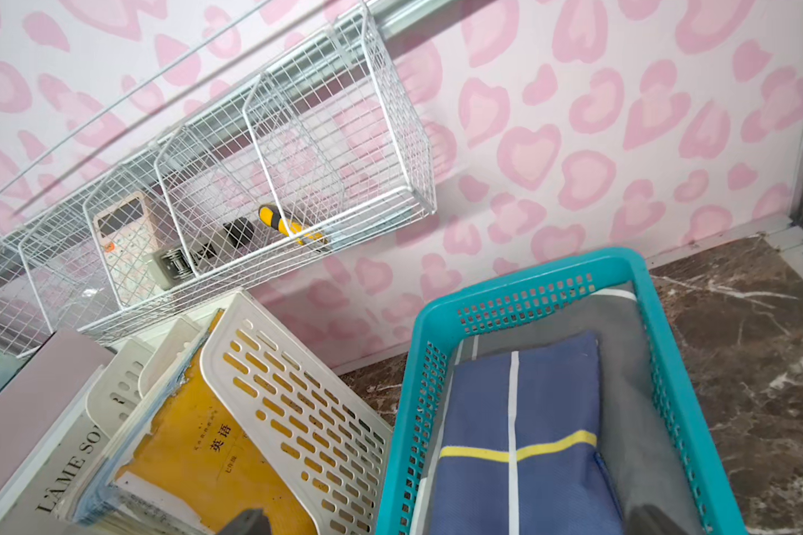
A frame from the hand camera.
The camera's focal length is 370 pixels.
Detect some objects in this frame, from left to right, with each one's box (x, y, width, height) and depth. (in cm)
white plastic file holder: [86, 338, 68, 99]; 36.8 cm
white plastic file holder: [138, 315, 63, 81]; 36.3 cm
yellow black screwdriver: [258, 203, 69, 42]; 40.5 cm

